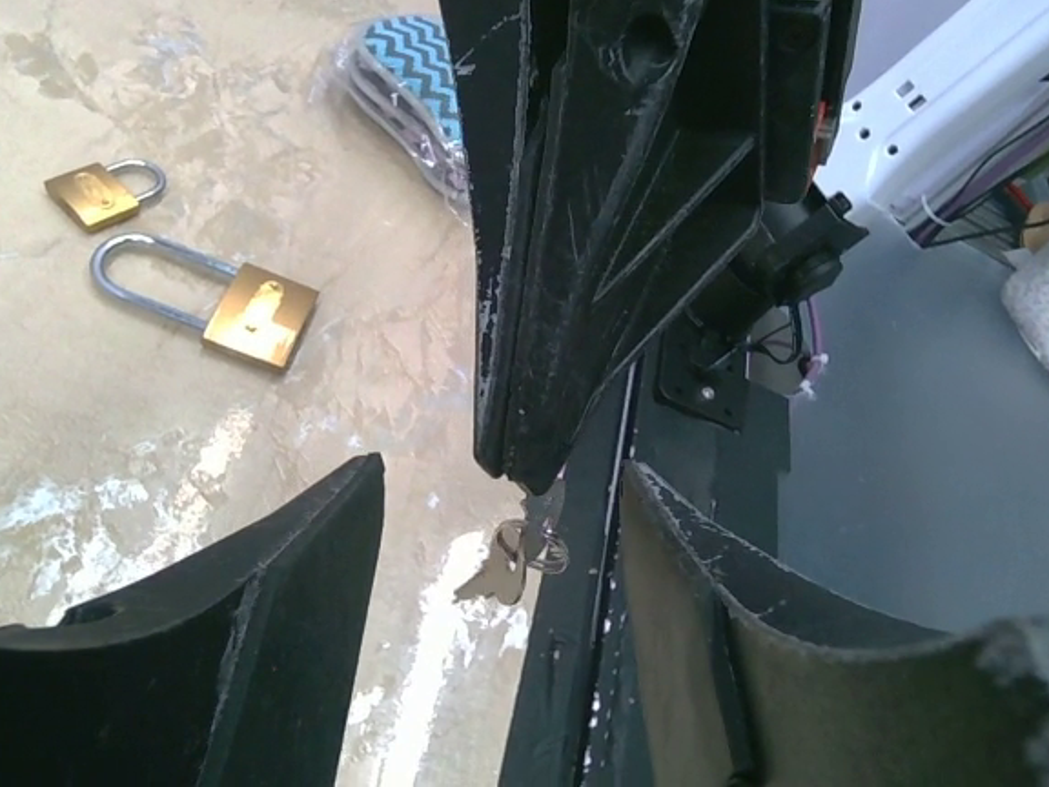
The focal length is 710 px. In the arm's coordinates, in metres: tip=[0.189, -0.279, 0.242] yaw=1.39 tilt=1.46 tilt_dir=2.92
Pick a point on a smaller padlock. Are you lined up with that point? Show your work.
Smaller padlock: pixel (91, 194)
Where the gripper would land if it went straight down: (498, 472)
Gap right in the image: about -0.173 m
Gap up in the image: about 0.234 m
Image right, in the arm's axes = (cos(yaw), sin(yaw)) = (cos(1.39), sin(1.39)) = (0.180, 0.984)
Image up, in the arm's axes = (-sin(yaw), cos(yaw)) = (-0.984, 0.180)
Move = gap right * image right + gap up * image up = -0.173 * (0.180, 0.984) + 0.234 * (-0.984, 0.180) = (-0.261, -0.128) m
Target = tip + move = (0.189, -0.279) + (-0.261, -0.128) = (-0.072, -0.407) m
Distance to move = sqrt((-0.261)^2 + (-0.128)^2) = 0.291 m
Lined up (within 0.02 m)? 0.291 >= 0.02, so no
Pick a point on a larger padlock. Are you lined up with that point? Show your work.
Larger padlock: pixel (264, 308)
Where the gripper would land if it went straight down: (498, 472)
Gap right in the image: about -0.069 m
Gap up in the image: about 0.184 m
Image right, in the arm's axes = (cos(yaw), sin(yaw)) = (cos(1.39), sin(1.39)) = (0.180, 0.984)
Image up, in the arm's axes = (-sin(yaw), cos(yaw)) = (-0.984, 0.180)
Move = gap right * image right + gap up * image up = -0.069 * (0.180, 0.984) + 0.184 * (-0.984, 0.180) = (-0.193, -0.035) m
Target = tip + move = (0.189, -0.279) + (-0.193, -0.035) = (-0.004, -0.314) m
Distance to move = sqrt((-0.193)^2 + (-0.035)^2) = 0.196 m
Lined up (within 0.02 m)? 0.196 >= 0.02, so no
